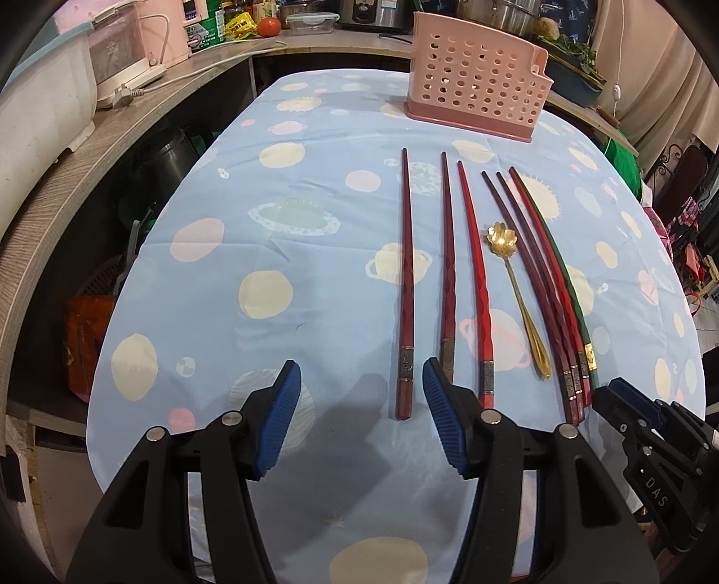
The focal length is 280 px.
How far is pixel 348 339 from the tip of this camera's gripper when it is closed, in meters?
0.025

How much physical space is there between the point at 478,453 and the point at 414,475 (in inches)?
2.87

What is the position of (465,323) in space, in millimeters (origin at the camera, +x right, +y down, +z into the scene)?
(65, 20, 161)

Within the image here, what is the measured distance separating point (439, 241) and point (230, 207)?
6.62 inches

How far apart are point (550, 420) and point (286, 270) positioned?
0.648 feet

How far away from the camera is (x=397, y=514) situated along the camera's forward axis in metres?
0.106

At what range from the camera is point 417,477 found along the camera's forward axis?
117 mm

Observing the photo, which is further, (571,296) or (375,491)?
(571,296)

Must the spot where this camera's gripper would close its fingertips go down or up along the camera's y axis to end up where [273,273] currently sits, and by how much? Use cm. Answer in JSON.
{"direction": "up", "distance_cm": 4.6}

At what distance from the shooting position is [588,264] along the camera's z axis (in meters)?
0.191

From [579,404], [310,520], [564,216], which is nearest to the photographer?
[310,520]

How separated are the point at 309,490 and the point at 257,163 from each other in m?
0.265

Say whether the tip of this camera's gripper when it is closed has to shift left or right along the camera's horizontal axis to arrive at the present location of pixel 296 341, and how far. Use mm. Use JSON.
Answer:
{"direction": "left", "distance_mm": 36}

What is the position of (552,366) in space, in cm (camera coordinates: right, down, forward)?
(12.7, 5.0, 14.6)

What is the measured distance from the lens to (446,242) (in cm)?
19.1

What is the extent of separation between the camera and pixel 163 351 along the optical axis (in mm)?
141

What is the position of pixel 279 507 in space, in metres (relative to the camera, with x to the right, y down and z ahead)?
(-0.042, 0.111, 0.105)

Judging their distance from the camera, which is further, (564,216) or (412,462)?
(564,216)

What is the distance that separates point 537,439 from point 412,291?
0.386 ft

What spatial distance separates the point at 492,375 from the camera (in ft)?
0.467

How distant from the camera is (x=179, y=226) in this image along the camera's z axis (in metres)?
0.193

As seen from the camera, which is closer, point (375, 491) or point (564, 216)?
point (375, 491)

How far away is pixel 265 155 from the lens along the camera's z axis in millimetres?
239

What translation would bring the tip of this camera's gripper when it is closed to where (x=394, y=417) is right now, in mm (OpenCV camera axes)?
(18, 31, 3)

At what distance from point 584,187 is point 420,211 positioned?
26.5cm

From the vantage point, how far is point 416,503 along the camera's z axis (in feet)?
0.359

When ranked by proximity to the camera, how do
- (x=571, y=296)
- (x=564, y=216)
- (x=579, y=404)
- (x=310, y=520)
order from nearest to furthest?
(x=310, y=520) → (x=579, y=404) → (x=571, y=296) → (x=564, y=216)
